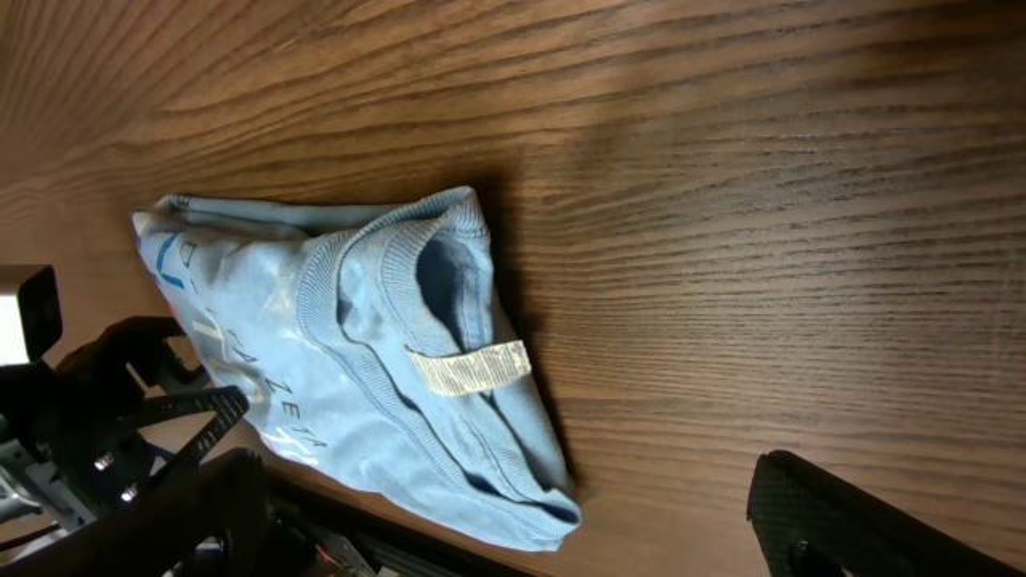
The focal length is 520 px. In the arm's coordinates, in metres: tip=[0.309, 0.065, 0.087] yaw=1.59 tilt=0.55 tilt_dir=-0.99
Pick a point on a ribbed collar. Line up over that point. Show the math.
Ribbed collar: at (433, 274)
Where the gripper would land: (654, 219)
Error right in the picture ≈ -0.066 m
Error up in the picture ≈ -0.027 m
Picture right, in the arm's axes = (cos(yaw), sin(yaw)) = (cos(1.59), sin(1.59)) = (-0.019, 1.000)
Picture up, in the arm's axes = (-sin(yaw), cos(yaw)) = (-1.000, -0.019)
Move = error right × picture right + error up × picture up = -0.066 × (-0.019, 1.000) + (-0.027) × (-1.000, -0.019) = (0.028, -0.065) m
New position = tip + move = (0.309, 0.065) + (0.028, -0.065) = (0.337, 0.000) m
Distance to move = √(0.028² + (-0.065)²) = 0.071 m
Lined up before the move (within 0.02 m)? 0.071 ≥ 0.02, so no
